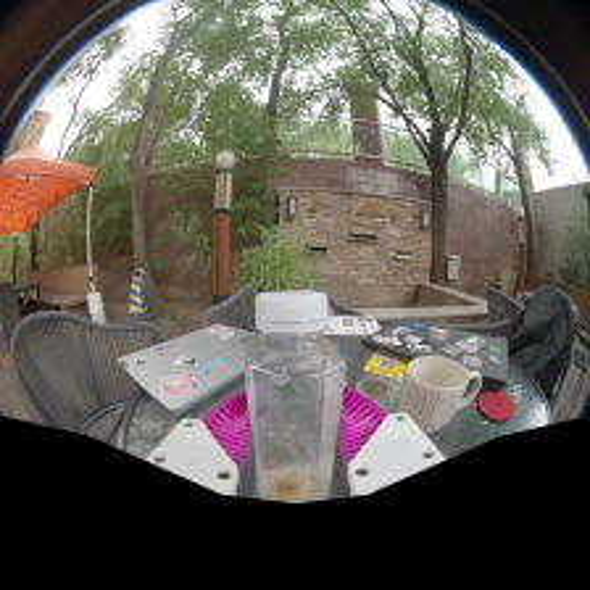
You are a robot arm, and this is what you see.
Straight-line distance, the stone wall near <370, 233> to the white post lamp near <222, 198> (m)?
2.19 m
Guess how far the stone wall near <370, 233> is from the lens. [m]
3.30 m
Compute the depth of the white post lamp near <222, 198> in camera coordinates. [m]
2.23 m
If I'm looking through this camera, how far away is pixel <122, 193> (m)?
2.51 m
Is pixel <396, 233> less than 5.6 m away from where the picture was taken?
Yes
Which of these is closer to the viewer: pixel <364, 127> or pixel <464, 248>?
Pixel <364, 127>
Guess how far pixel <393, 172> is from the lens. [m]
3.14 m
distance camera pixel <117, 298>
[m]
2.91 m
